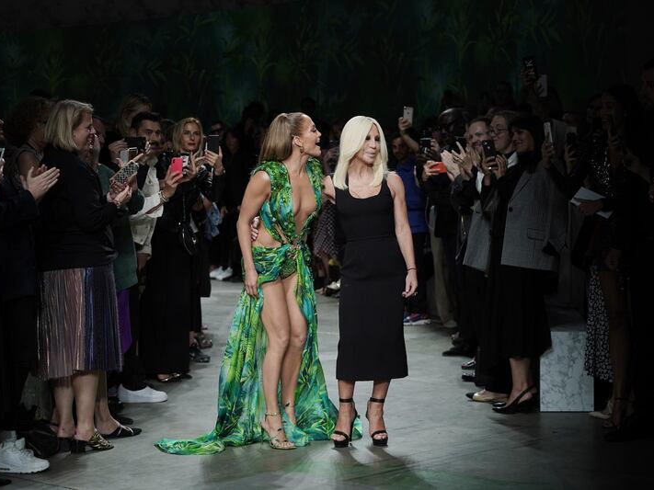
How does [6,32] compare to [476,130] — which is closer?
[476,130]

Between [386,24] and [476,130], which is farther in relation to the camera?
[386,24]

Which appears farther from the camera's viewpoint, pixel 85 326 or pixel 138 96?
pixel 138 96

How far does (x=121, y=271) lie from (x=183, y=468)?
1.38 m

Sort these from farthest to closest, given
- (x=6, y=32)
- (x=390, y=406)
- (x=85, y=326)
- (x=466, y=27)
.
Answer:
(x=6, y=32) → (x=466, y=27) → (x=390, y=406) → (x=85, y=326)

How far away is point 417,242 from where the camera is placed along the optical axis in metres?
9.51

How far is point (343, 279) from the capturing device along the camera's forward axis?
18.2ft

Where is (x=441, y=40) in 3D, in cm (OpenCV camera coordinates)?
(129, -229, 1213)

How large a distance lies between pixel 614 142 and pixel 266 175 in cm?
181

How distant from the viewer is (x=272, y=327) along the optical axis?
217 inches

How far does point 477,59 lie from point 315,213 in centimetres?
655

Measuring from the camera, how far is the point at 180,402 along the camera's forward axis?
6615mm

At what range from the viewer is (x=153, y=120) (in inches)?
272

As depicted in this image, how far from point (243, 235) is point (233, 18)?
9.13 m

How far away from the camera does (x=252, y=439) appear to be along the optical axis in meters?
5.56

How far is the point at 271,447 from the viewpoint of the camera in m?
5.45

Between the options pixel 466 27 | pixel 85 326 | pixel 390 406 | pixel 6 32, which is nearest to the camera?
pixel 85 326

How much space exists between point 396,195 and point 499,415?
5.08 feet

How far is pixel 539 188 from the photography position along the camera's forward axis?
6.15m

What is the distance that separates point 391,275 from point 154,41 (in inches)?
390

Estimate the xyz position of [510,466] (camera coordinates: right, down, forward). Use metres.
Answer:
(0.86, 1.04, 5.11)

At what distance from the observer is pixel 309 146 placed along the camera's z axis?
5.51 m

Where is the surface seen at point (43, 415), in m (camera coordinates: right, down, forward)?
(-1.50, 0.90, 5.74)
